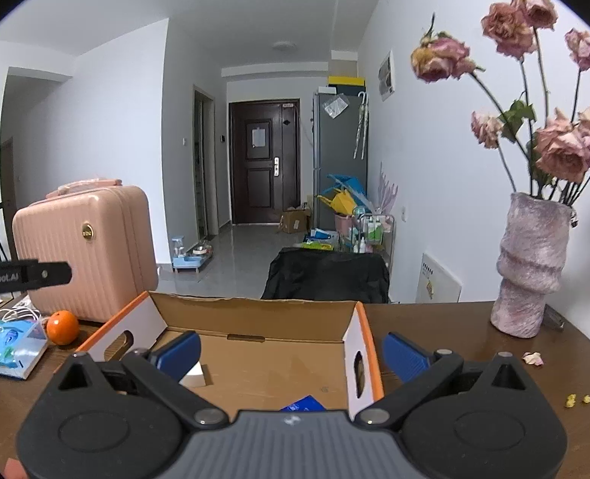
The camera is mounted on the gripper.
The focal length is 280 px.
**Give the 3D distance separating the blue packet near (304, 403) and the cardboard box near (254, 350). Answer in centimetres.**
14.5

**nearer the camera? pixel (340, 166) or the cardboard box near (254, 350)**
cardboard box near (254, 350)

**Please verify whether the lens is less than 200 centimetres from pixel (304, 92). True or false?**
false

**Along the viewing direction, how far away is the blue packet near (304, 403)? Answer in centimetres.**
24.8

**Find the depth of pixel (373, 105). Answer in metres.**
2.432

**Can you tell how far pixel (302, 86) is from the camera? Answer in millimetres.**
4175

